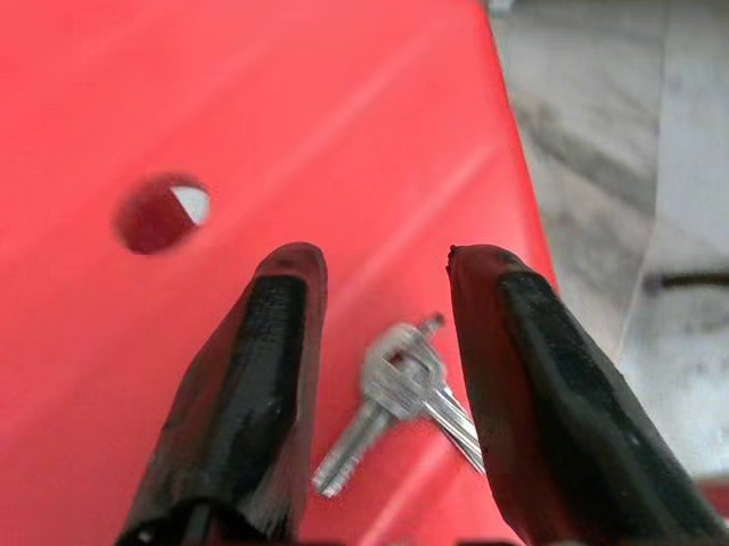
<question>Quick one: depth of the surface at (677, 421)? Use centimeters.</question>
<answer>Roughly 54.6 cm.</answer>
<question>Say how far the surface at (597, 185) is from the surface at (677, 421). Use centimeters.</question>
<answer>Roughly 33.2 cm.</answer>
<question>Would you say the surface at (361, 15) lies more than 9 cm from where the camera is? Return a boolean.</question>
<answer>True</answer>
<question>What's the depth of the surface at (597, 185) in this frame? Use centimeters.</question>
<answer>Roughly 66.8 cm.</answer>
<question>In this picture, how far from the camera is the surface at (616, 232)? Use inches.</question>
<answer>Roughly 25.1 in.</answer>
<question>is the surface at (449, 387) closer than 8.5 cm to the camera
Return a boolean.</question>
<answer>False</answer>
